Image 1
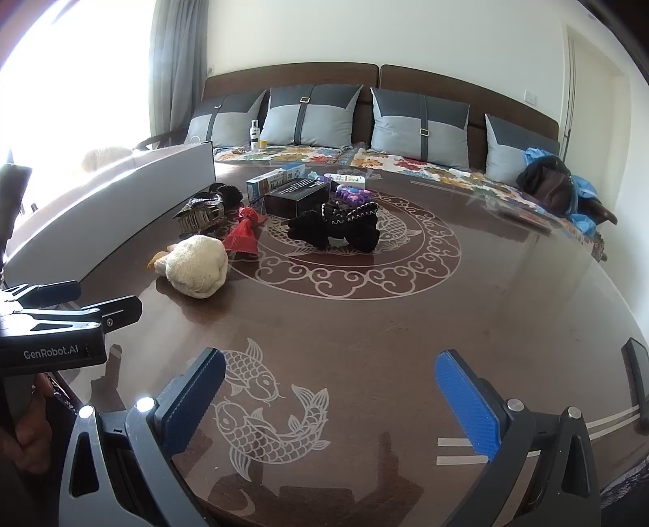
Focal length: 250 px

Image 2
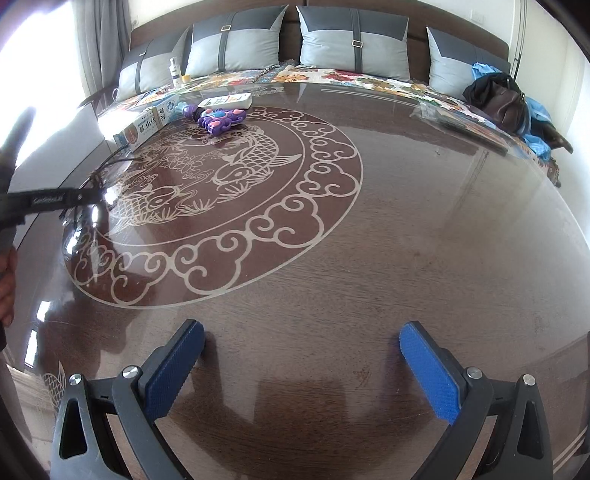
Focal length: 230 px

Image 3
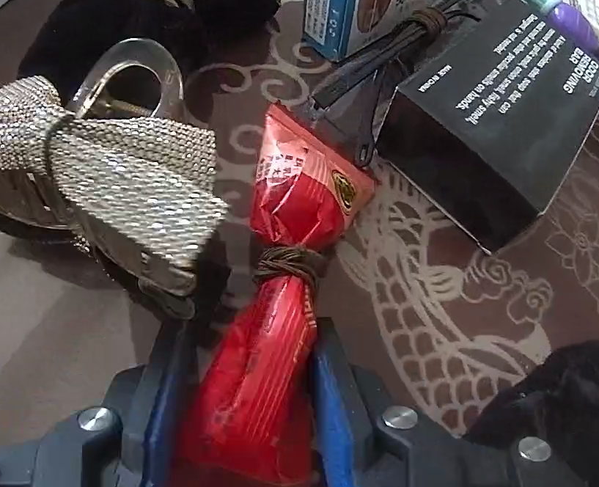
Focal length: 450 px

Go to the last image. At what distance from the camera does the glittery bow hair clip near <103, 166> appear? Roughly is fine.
90 millimeters.
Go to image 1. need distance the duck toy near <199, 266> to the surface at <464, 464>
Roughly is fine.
258 millimeters.
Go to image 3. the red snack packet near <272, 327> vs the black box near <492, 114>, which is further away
The black box.
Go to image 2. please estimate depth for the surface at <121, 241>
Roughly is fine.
154 millimeters.
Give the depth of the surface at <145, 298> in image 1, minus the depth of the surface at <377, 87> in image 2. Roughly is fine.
-490 millimeters.
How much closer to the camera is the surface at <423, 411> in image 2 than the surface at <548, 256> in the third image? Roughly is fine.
72 millimeters.
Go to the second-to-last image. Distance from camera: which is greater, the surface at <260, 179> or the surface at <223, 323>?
The surface at <260, 179>.
